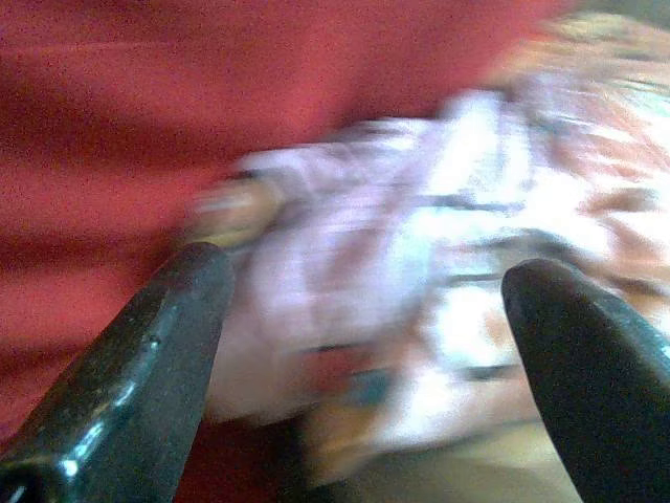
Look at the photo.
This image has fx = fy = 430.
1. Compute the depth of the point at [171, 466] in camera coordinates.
That's 70 mm.
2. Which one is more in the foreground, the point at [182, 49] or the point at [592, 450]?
The point at [592, 450], it seems.
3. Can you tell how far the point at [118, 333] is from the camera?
Approximately 66 mm.
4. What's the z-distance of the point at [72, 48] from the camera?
Close to 128 mm.
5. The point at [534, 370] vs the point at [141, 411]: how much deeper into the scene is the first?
Close to 30 mm.
